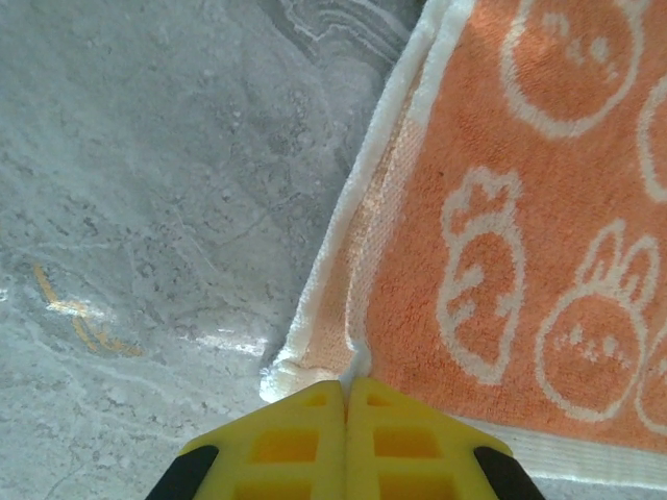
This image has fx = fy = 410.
Could you tell me how far apart the spot at x=616, y=98 and the orange towel seen at x=500, y=229 really are? Use mm. Leave out the unit.
Answer: 54
Which of the spot at x=40, y=236 or the spot at x=616, y=98 is the shorter distance from the camera?
Answer: spot at x=40, y=236
From where this photo was taken, how far away is the orange towel seen at x=500, y=229? Use mm. Leave out the unit.
Answer: 123
In the actual world, the spot at x=341, y=207 is how far from the spot at x=614, y=180? Use mm. Leave out the unit.
Answer: 91
How far away from the viewer does the spot at x=341, y=207 sit? Use mm. Leave out the unit.
Answer: 111
Give me the depth of the spot at x=417, y=300. Use mm. Leave out the unit.
Answer: 119
What's the camera's distance to the spot at x=497, y=66? Use mm. Leave out the unit.
Answer: 111
How much distance separates the camera from the spot at x=307, y=417? Use mm. Leave out the unit.
Answer: 74
